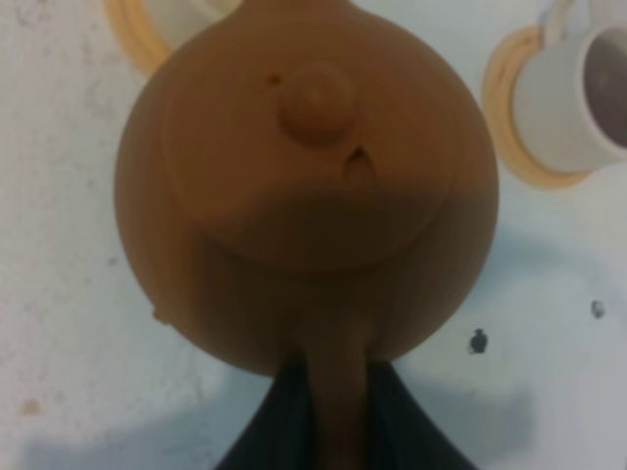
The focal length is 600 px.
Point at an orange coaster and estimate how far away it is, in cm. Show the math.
Pixel: (135, 31)
Edge pixels: (121, 42), (151, 23)
Size in pixels = sqrt((151 - 121)^2 + (42 - 23)^2) = 36 px
Physical size ≈ 1.1 cm
Distance from the camera = focal length * physical size / size in pixels = 600 * 1.1 / 36 = 18.3 cm
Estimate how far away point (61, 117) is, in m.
0.18
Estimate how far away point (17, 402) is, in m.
0.17
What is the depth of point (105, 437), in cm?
18.5
